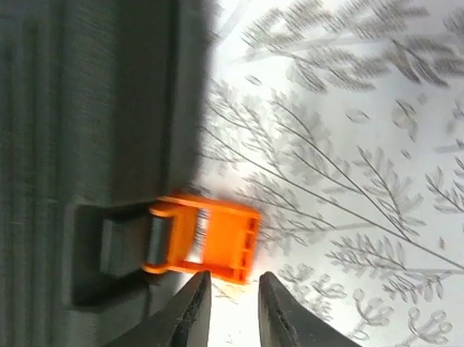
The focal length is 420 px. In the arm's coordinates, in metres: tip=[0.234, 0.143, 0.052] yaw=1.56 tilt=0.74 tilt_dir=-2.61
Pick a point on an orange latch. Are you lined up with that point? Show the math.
Orange latch: pixel (233, 222)
Spot straight below the gripper: (282, 244)
Gap right in the picture ≈ -0.020 m
Gap up in the picture ≈ 0.011 m
Picture right, in the arm's axes = (cos(yaw), sin(yaw)) = (cos(1.56), sin(1.56)) = (0.011, 1.000)
Picture up, in the arm's axes = (-sin(yaw), cos(yaw)) = (-1.000, 0.011)
Move = gap right × picture right + gap up × picture up = -0.020 × (0.011, 1.000) + 0.011 × (-1.000, 0.011) = (-0.011, -0.020) m
Goal = tip + move = (0.234, 0.143) + (-0.011, -0.020) = (0.223, 0.123) m
Distance to move = √((-0.011)² + (-0.020)²) = 0.023 m
Lined up (within 0.02 m)? 0.023 ≥ 0.02, so no
